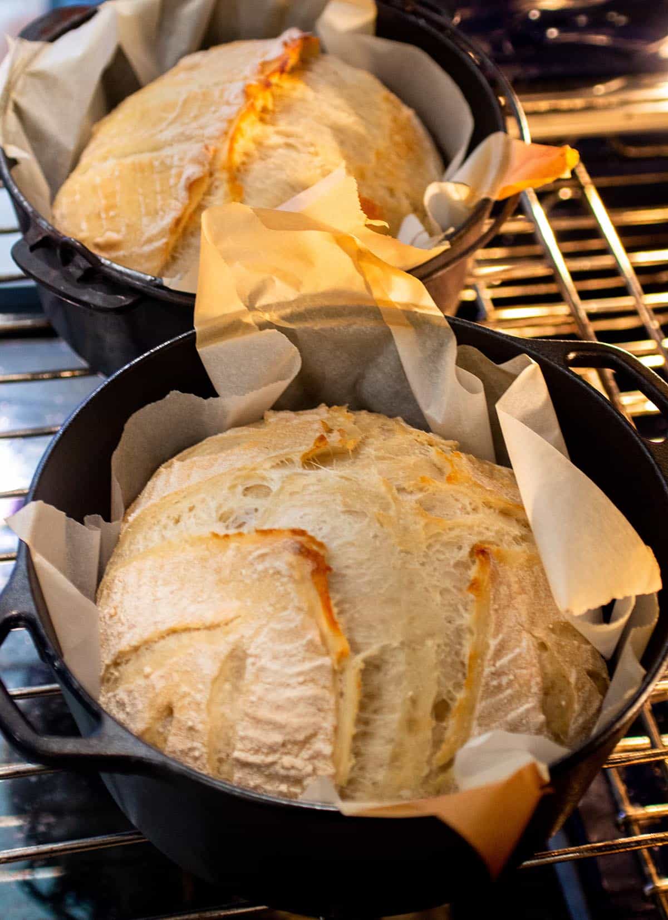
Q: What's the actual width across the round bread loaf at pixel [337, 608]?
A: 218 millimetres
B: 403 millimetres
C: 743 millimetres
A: A
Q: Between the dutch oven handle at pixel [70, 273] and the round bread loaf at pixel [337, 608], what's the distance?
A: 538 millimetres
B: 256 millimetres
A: B
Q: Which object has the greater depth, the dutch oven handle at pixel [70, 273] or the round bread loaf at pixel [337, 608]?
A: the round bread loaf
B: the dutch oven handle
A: B
